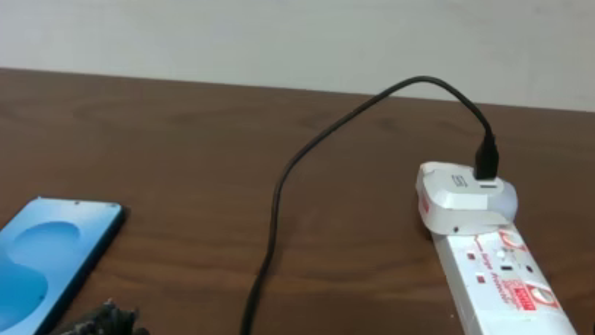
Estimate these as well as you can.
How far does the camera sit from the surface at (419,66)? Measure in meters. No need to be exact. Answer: 0.59 m
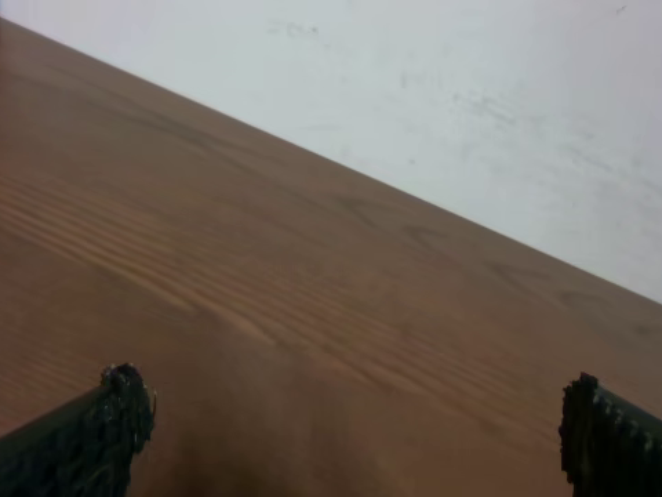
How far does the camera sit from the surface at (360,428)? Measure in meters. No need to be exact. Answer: 0.28 m
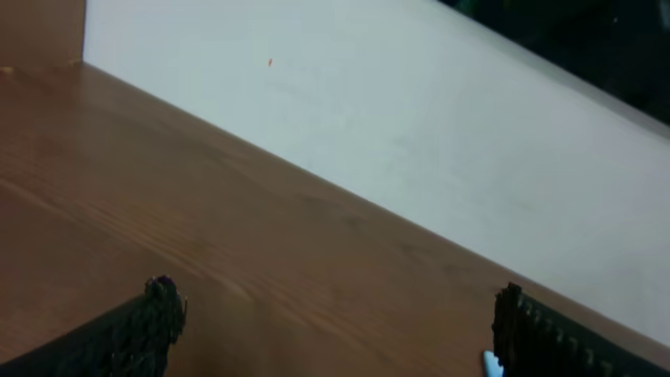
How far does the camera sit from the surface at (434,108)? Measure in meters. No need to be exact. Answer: 0.60 m
